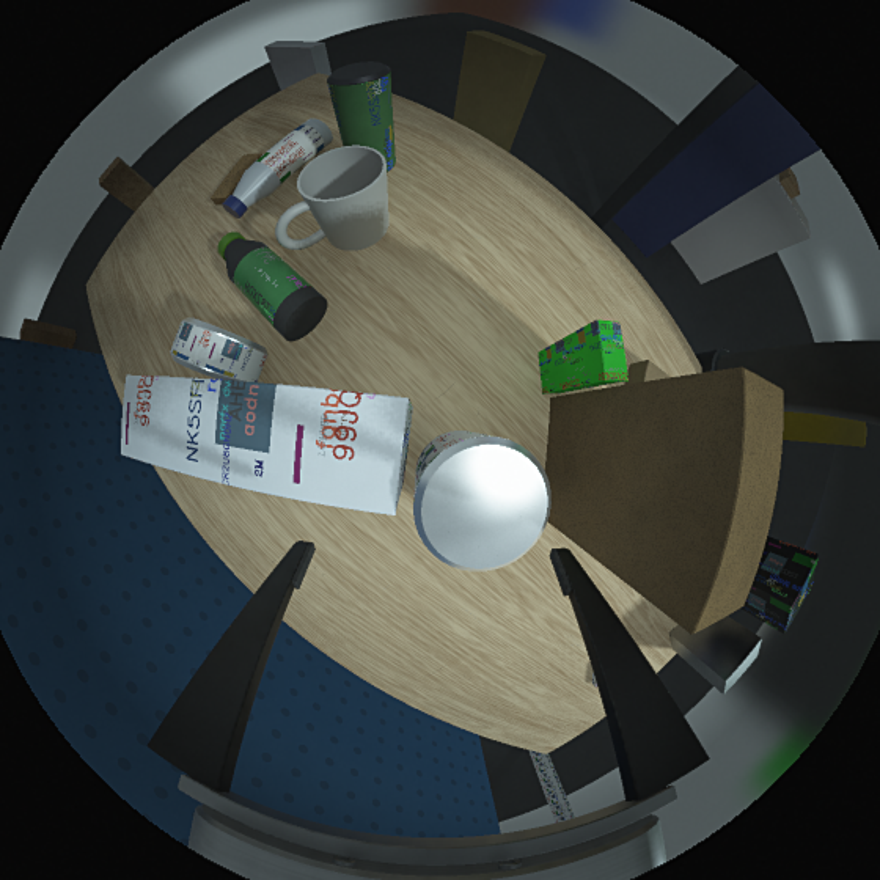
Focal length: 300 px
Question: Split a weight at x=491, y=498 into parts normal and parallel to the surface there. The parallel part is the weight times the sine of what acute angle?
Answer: approx. 0 deg

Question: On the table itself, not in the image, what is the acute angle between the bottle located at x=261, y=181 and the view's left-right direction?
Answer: approx. 56 deg

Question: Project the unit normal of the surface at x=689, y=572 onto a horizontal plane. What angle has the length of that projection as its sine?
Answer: approx. 90 deg

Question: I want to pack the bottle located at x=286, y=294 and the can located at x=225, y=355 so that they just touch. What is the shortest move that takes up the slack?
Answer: approx. 1.7 cm

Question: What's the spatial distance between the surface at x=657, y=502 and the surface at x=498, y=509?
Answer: approx. 8.2 cm

